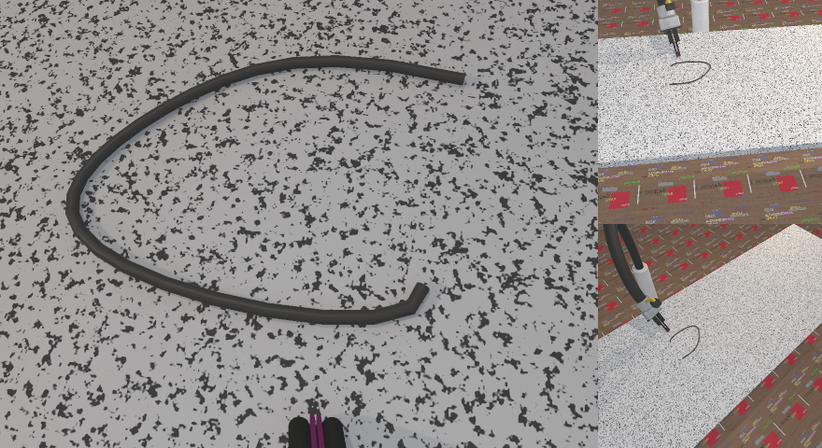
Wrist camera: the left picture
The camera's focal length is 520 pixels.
the surface at x=303, y=369 camera distance - 18 cm.
the surface at x=585, y=354 depth value - 18 cm.
the surface at x=353, y=56-the surface at x=500, y=257 closer to camera - The surface at x=500, y=257.
the surface at x=69, y=315 camera depth - 20 cm.
the surface at x=148, y=48 z-depth - 25 cm.
